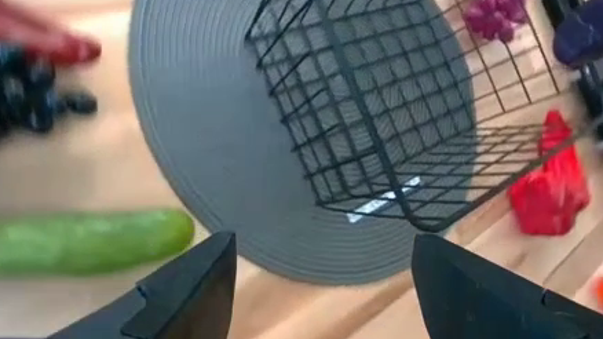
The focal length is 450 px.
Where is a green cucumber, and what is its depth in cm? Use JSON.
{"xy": [29, 240], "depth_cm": 24.3}
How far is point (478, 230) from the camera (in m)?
0.465
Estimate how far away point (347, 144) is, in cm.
40.7
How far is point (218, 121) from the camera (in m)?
0.347
